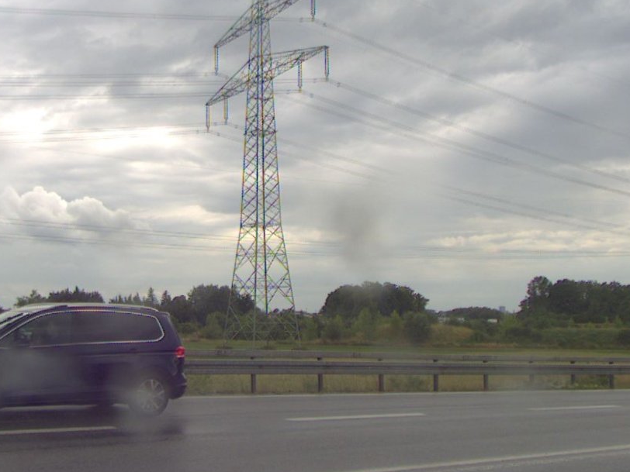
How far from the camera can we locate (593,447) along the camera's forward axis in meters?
9.84

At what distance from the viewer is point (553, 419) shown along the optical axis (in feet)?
41.3

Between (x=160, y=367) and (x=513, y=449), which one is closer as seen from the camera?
(x=513, y=449)

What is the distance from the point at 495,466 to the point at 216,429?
3268mm

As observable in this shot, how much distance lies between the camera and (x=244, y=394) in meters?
14.5

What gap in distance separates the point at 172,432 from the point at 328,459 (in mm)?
2339

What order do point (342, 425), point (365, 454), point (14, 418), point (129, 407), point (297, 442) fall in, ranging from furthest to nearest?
point (129, 407) > point (342, 425) > point (14, 418) > point (297, 442) > point (365, 454)

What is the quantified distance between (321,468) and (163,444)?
6.68ft

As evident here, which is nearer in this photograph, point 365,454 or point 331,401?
point 365,454

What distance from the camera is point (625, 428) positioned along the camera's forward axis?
39.2ft

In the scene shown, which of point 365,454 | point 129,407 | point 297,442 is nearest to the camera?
point 365,454

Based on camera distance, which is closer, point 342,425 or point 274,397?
point 342,425

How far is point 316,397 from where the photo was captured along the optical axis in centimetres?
1398

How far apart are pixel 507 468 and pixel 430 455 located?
2.59 ft

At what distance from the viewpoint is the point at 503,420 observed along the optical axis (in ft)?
39.6

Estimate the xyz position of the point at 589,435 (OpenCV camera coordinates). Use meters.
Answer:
(3.51, 2.55, 10.73)

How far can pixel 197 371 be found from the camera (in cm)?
1161

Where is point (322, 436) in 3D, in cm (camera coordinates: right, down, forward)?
(9, 238, 946)

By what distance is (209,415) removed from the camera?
36.4ft

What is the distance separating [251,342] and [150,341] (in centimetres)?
613

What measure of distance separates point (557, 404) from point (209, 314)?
269 inches

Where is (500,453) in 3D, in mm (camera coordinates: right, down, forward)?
(2002, 2333, 8834)

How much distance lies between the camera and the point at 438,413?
1274 centimetres
